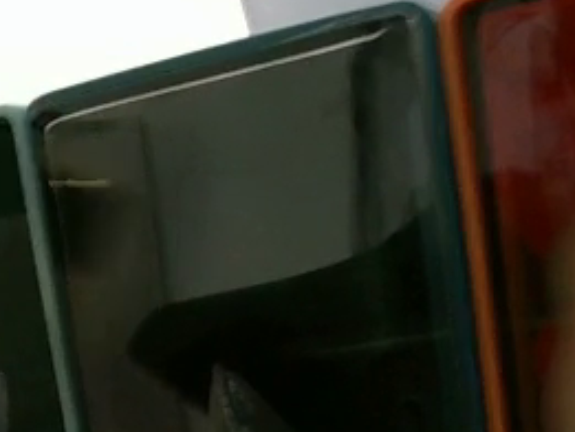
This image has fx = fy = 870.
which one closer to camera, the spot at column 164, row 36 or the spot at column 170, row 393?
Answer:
the spot at column 170, row 393
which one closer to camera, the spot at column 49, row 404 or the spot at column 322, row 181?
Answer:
the spot at column 322, row 181
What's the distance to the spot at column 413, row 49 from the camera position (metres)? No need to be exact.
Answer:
~0.13 m
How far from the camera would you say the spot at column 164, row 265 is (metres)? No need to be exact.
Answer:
~0.15 m
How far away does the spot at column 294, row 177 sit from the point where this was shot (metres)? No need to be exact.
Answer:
~0.14 m
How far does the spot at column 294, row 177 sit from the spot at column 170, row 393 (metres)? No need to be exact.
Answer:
~0.05 m
